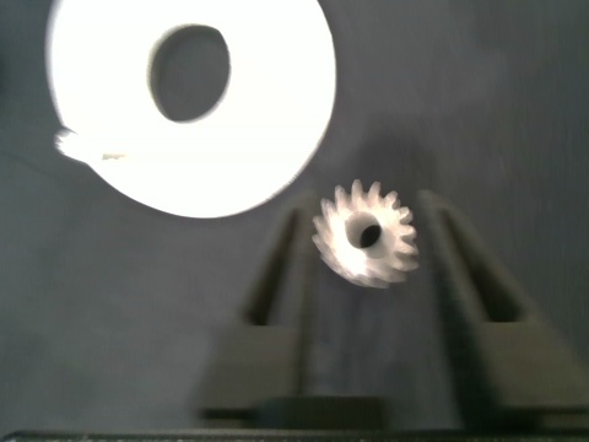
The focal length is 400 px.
> If the two objects were actually the same size, which would look smaller in the image, the gear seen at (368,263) or the white disc?
A: the white disc B: the gear
A
> Knock the gear into the white disc: which way does the white disc go on camera, left or right?
A: right B: left
B
> Suppose the gear stays put and the white disc is blown toward it. Would the white disc drift to the right in the photo?
A: no B: yes
B
> If you ran a tape measure from the lens to each object, which of the white disc or the gear would give the larger reading?
A: the white disc B: the gear
A
